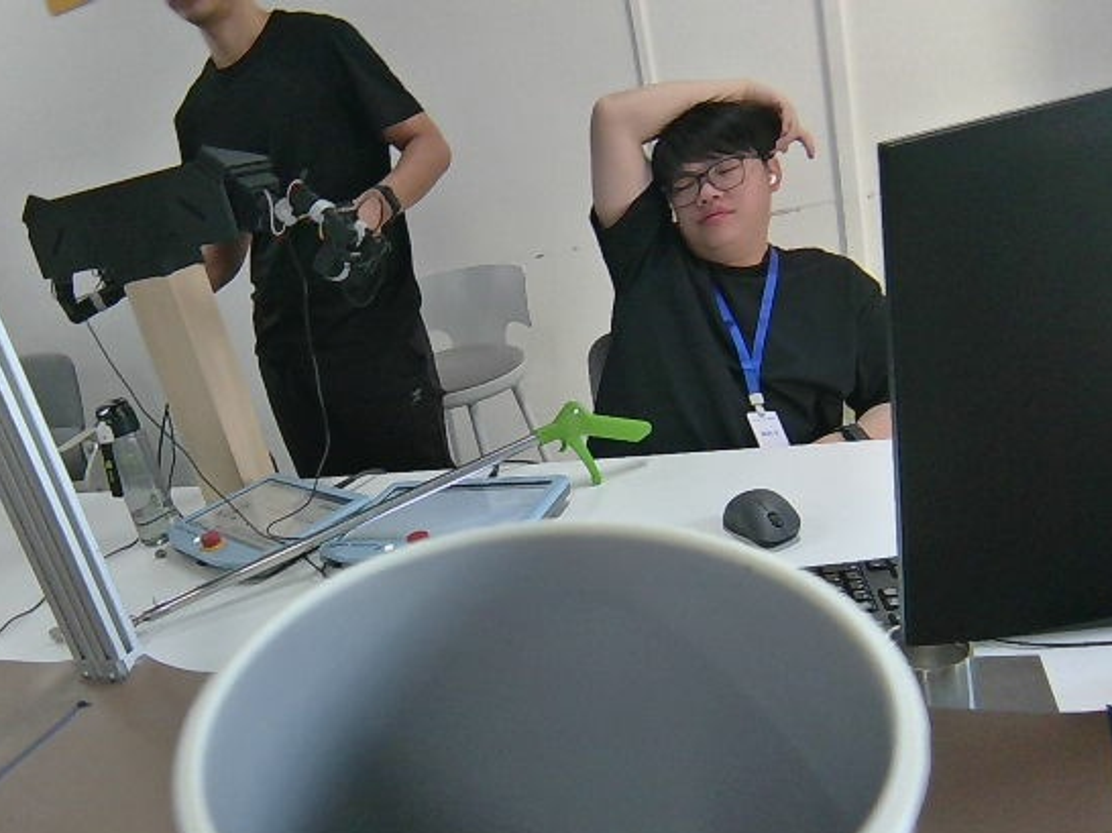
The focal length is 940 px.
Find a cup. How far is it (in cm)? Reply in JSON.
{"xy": [548, 748], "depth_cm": 13.8}
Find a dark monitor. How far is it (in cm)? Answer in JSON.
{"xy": [1005, 208], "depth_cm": 48.7}
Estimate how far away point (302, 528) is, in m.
1.338
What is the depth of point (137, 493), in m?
1.479
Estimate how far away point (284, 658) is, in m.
0.116
